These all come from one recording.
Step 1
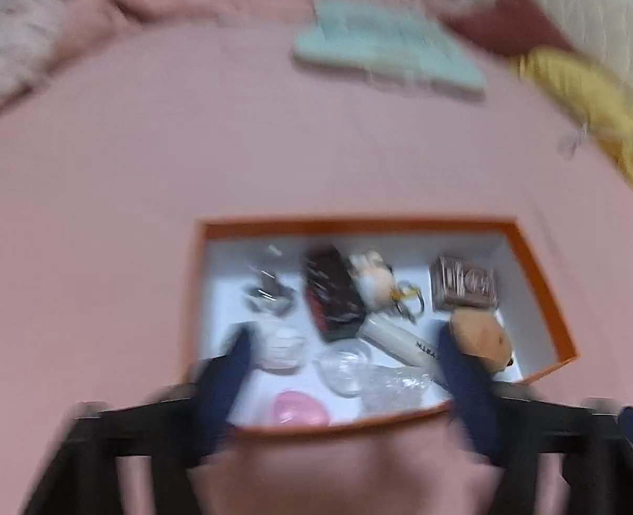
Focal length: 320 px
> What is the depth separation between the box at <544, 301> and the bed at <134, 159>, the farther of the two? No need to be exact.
13 cm.
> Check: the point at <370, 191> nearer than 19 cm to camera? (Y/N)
N.
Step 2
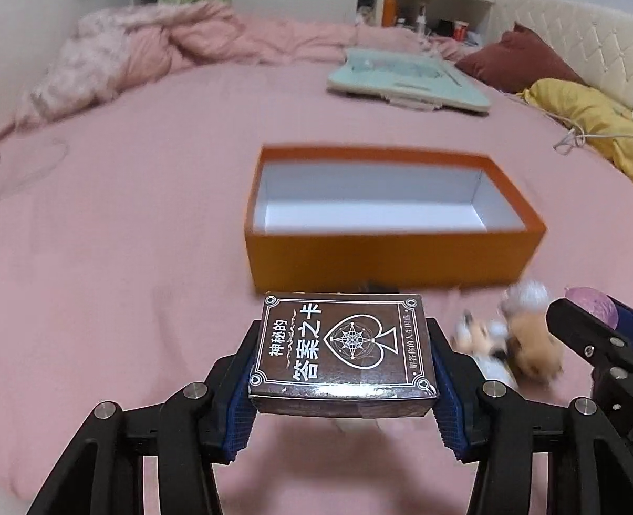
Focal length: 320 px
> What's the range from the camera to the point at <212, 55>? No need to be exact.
94 cm.
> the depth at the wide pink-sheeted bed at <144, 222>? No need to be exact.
31 cm.
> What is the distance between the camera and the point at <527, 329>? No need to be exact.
18 cm.
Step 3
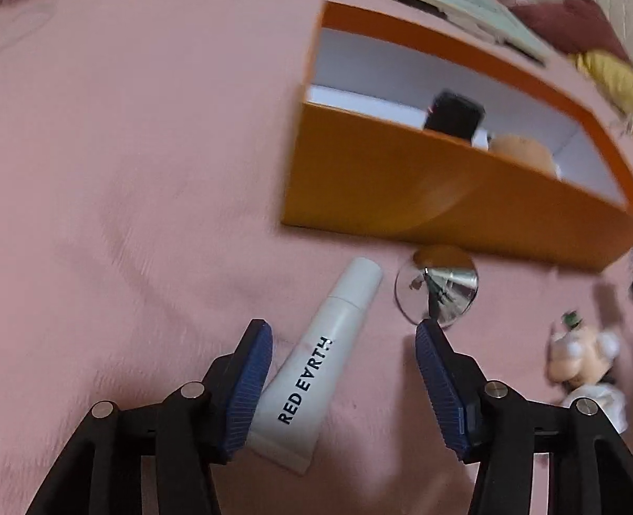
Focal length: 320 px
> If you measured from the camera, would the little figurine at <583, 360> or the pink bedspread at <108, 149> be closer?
The little figurine.
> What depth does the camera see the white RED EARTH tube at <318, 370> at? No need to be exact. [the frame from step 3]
11 cm.
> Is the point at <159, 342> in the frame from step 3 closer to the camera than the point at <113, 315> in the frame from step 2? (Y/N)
Y.
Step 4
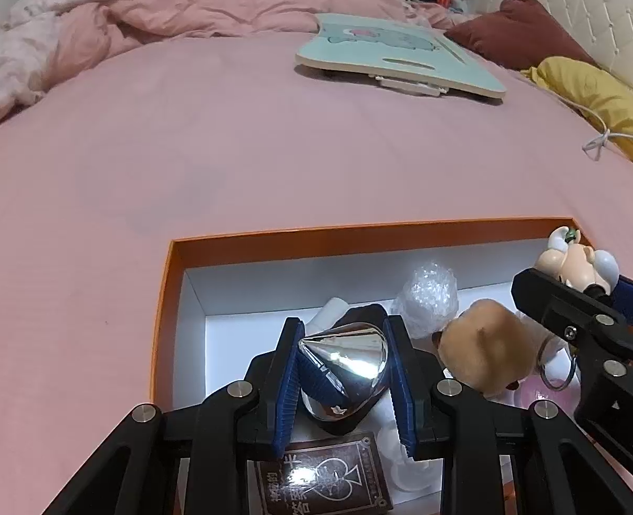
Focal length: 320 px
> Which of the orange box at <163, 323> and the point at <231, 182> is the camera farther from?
The point at <231, 182>.
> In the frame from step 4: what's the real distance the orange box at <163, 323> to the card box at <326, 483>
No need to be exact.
9 cm.
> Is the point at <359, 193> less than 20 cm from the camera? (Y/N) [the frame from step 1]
N.
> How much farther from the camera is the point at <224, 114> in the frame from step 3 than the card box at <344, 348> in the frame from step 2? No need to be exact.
8 cm.
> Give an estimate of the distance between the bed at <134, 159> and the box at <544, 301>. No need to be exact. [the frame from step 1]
44 cm.
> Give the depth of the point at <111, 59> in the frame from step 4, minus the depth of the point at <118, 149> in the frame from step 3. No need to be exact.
47 cm.
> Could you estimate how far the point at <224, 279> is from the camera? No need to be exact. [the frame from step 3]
12 cm.
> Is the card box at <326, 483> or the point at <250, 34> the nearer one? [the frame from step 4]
The card box at <326, 483>.
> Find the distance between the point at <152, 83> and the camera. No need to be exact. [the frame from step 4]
45 cm.
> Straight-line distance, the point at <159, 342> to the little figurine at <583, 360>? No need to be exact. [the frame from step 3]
18 cm.
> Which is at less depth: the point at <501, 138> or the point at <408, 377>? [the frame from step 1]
The point at <408, 377>.
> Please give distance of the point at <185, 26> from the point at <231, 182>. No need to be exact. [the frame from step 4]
79 cm.
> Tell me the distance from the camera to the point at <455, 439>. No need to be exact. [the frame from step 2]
6 cm.
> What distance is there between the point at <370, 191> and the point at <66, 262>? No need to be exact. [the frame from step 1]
31 cm.
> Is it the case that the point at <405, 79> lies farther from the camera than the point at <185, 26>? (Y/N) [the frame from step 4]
N.
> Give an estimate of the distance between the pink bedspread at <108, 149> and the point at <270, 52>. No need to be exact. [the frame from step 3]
16 cm.
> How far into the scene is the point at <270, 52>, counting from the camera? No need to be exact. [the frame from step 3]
23 cm.
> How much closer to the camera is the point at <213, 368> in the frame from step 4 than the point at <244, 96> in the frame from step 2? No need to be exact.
48 cm.
